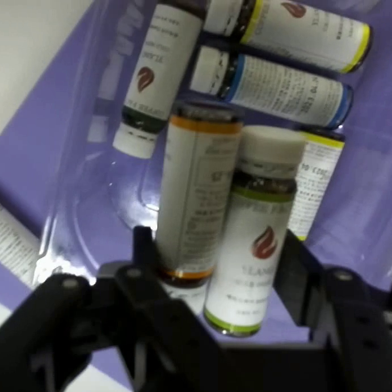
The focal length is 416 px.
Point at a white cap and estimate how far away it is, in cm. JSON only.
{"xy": [135, 141], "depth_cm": 21.0}
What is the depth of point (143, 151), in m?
0.214
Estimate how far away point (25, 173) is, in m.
0.241
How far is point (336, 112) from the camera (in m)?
0.204
